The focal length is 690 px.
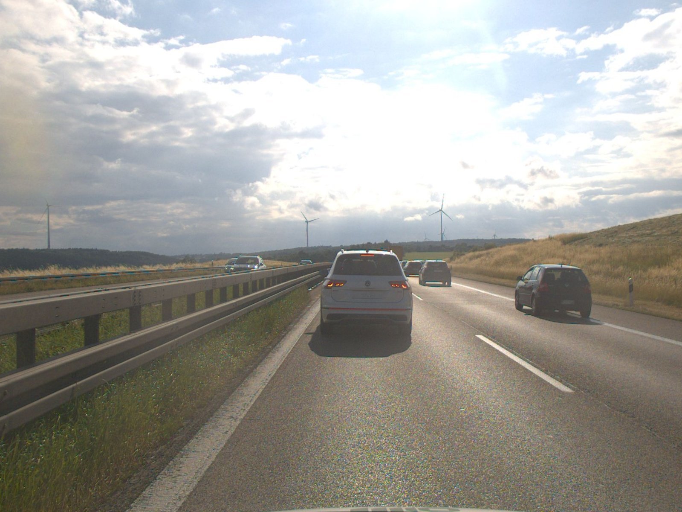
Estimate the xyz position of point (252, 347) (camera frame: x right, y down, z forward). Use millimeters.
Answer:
(-1413, 1393, 11151)

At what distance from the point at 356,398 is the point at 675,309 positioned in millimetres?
19806

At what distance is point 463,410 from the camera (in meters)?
6.87

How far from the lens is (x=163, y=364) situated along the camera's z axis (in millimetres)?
7699

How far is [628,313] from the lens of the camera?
70.6 feet

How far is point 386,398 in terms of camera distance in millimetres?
7537

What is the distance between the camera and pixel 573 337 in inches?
545

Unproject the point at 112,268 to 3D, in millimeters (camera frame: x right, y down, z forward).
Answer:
(-15708, 828, 48142)

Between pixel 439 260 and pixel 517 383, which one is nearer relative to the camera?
pixel 517 383

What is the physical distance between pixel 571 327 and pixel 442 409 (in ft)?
33.3

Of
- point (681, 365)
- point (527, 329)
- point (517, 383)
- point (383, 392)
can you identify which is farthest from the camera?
point (527, 329)

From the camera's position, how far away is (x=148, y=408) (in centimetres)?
584

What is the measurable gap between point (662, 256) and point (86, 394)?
173ft

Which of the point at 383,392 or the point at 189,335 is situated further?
the point at 189,335

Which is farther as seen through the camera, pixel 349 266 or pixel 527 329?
pixel 527 329

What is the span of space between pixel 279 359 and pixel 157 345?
3.16 metres

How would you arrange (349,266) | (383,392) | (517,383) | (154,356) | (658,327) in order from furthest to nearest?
1. (658,327)
2. (349,266)
3. (517,383)
4. (383,392)
5. (154,356)

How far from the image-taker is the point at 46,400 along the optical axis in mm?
4746

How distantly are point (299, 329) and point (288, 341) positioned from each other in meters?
2.12

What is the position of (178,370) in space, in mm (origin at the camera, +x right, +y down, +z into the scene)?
(-1698, 1145, 7299)

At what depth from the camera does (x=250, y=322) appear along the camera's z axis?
1207cm

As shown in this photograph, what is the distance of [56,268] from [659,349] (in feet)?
112

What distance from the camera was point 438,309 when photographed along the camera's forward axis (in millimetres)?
21248
